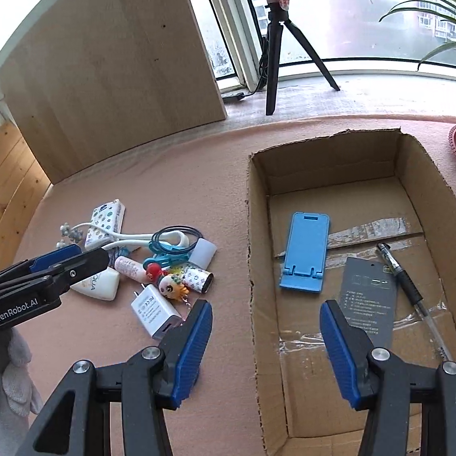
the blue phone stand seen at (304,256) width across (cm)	3.7
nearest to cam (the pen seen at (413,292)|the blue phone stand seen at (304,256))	pen
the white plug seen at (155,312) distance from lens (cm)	21.6
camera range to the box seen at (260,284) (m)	0.180
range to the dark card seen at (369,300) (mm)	194
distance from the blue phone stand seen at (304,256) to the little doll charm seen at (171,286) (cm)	13.0
